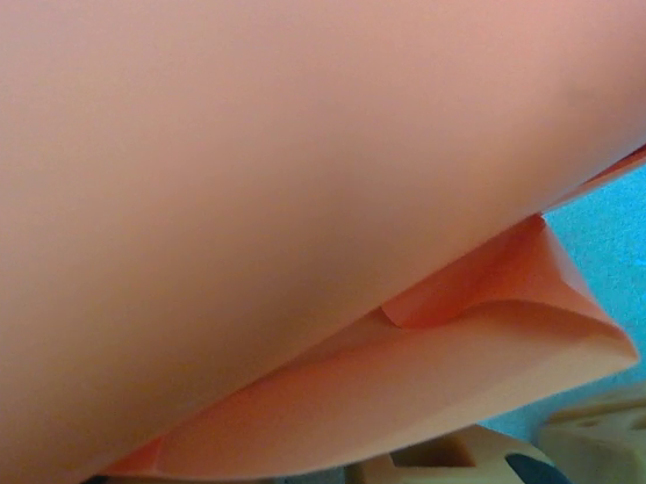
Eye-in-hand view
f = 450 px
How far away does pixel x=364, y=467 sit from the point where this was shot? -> 0.063 m
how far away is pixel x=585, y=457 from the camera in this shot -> 0.089 m
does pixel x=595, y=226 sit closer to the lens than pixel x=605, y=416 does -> No
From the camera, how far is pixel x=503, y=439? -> 0.069 m
